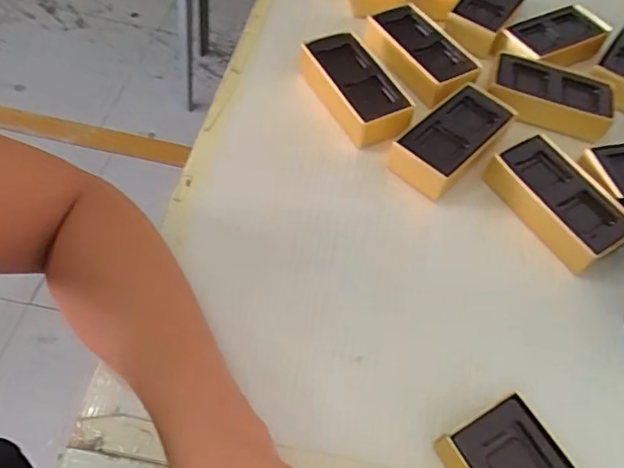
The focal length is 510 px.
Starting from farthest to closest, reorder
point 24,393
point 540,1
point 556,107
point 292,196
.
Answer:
point 24,393, point 540,1, point 556,107, point 292,196

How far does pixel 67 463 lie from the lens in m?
0.291

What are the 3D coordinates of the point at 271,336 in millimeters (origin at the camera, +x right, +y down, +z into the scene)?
(-28, 71, 352)

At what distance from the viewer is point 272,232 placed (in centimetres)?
39.0

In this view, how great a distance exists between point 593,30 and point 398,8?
0.218 metres

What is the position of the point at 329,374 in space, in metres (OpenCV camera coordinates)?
(0.012, 0.094, 0.339)

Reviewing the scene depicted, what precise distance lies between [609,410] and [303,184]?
278mm

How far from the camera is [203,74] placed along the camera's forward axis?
67.64 inches

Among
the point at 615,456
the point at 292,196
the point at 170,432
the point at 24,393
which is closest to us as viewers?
the point at 170,432

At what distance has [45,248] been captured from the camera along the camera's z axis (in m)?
0.333

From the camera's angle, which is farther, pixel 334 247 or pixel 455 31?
pixel 455 31

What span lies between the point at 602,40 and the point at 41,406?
117.0 cm

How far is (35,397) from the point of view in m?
1.077

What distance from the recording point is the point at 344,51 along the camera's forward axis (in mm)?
481

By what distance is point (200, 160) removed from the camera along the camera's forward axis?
0.424 m

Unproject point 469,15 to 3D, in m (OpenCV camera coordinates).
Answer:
(0.171, -0.238, 0.554)

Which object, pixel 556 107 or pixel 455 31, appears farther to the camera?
pixel 455 31

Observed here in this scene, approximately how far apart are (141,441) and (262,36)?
0.403 metres

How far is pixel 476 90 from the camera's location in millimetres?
467

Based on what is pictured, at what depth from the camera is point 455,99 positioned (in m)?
0.458

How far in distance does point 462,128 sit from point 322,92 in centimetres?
13.3

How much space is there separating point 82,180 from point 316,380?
20.1cm

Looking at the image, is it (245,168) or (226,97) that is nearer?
(245,168)
